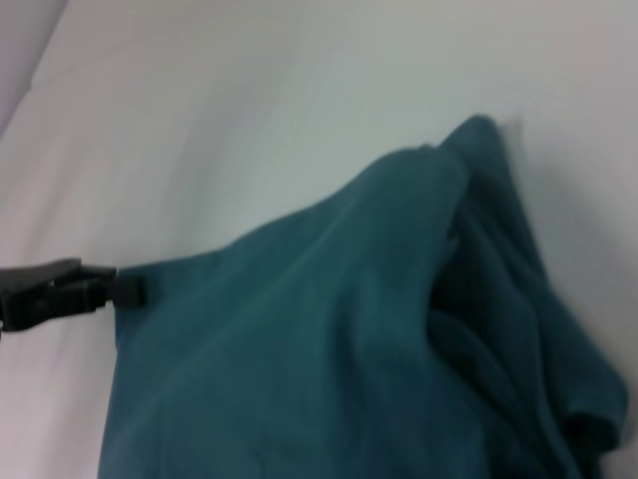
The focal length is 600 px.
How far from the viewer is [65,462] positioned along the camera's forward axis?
16.42 inches

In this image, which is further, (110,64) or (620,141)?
(110,64)

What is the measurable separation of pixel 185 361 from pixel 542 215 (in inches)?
8.46

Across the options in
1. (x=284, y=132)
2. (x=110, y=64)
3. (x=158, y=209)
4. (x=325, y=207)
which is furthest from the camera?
(x=110, y=64)

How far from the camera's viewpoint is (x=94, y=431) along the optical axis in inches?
16.20

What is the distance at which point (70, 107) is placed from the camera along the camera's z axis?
748mm

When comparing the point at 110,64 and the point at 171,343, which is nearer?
the point at 171,343

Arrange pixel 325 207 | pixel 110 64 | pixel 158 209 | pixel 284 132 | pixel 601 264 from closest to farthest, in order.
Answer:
pixel 601 264
pixel 325 207
pixel 284 132
pixel 158 209
pixel 110 64

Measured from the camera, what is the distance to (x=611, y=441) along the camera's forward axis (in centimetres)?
20.9

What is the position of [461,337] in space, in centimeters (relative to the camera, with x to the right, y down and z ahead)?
(5.4, 3.8, 24.1)

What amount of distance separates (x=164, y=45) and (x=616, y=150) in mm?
502

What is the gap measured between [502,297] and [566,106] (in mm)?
100

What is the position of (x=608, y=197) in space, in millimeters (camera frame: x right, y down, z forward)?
(116, -19, 249)

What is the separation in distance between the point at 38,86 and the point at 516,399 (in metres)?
0.869

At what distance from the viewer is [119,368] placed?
408mm

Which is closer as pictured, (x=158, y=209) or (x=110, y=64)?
(x=158, y=209)

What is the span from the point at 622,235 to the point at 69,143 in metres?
0.623

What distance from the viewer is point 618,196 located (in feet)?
0.811

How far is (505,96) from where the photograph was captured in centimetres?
30.7

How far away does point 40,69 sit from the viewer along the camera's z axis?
0.915 metres

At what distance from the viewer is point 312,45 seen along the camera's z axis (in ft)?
1.463

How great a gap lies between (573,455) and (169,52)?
21.25 inches

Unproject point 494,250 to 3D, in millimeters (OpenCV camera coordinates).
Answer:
(73, 4, 260)
